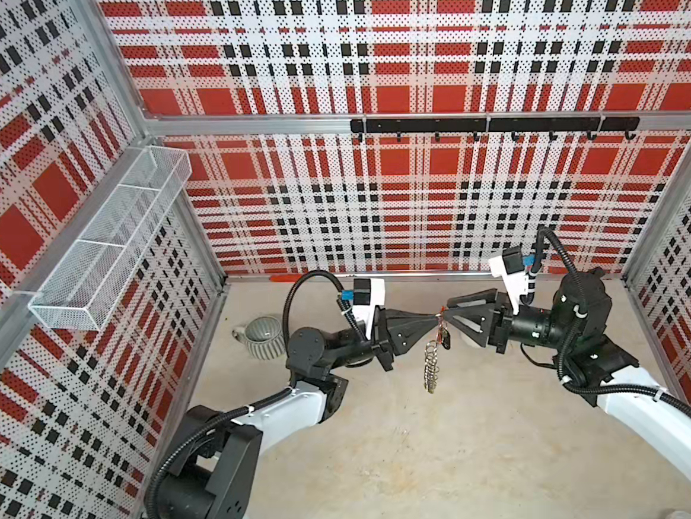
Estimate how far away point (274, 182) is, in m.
1.063
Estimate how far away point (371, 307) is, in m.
0.638
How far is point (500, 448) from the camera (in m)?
0.927
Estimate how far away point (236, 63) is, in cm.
84.9
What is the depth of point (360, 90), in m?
0.890
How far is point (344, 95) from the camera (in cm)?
90.1
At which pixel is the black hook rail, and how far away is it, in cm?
(436, 127), 91.0 cm
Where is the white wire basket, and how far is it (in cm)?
(161, 173), 91.2 cm
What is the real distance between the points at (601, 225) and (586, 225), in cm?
4.1
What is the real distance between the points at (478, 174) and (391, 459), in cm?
69.3
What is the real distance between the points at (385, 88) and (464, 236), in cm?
45.3
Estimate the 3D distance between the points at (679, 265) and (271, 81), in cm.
102.4
